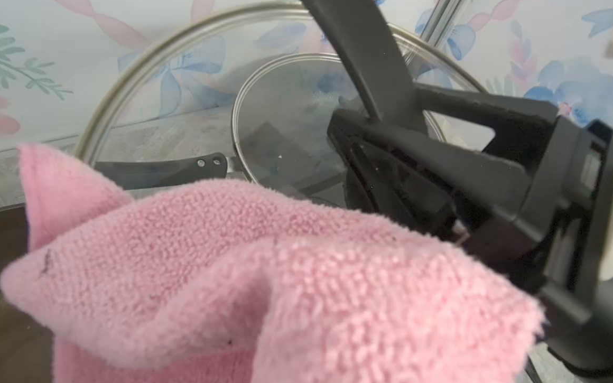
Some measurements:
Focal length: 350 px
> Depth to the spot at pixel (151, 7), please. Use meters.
I'd estimate 0.428 meters.
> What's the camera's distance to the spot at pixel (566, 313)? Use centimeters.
I'd estimate 9.6 centimeters.
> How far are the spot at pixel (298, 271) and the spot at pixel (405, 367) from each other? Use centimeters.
roughly 2.3 centimeters
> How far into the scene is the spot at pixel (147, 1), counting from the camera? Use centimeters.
Estimated at 42.0 centimeters.
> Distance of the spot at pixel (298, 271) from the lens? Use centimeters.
Approximately 6.7 centimeters.
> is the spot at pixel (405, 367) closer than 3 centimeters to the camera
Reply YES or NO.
NO.
